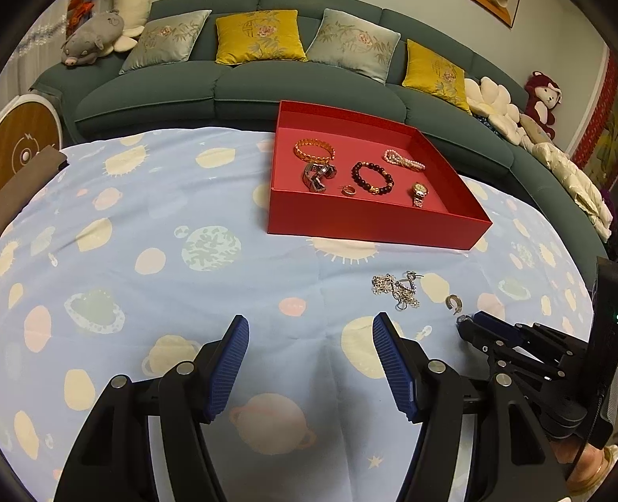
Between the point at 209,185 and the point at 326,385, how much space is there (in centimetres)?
22.3

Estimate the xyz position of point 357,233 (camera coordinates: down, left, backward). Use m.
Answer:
(-0.016, -0.044, -0.219)

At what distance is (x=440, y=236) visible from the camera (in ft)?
0.75

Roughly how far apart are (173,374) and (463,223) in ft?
0.86

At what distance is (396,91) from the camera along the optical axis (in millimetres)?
881

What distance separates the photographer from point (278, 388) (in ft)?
0.44

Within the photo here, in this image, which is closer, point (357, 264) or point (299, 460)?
point (299, 460)

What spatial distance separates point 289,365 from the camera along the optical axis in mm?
147

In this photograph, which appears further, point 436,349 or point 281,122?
point 281,122

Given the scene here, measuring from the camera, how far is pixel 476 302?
8.13 inches

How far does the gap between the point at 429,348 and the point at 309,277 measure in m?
0.12

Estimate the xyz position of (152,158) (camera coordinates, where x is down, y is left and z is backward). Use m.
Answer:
(-0.125, 0.209, -0.261)

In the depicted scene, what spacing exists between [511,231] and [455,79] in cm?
120.2

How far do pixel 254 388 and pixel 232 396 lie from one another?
15 millimetres

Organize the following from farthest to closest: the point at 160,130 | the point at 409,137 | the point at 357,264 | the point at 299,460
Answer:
the point at 409,137
the point at 160,130
the point at 357,264
the point at 299,460

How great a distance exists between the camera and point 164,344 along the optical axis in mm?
137

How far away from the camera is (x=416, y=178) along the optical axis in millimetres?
336

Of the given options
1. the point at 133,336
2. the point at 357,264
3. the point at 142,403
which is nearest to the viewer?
the point at 142,403

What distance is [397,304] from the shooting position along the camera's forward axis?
191 mm

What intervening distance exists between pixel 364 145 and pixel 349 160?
72 mm

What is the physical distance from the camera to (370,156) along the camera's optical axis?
1.146ft

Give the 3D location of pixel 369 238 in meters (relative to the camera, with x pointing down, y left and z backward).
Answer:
(-0.011, -0.057, -0.226)

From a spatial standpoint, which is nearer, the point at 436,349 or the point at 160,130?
the point at 436,349
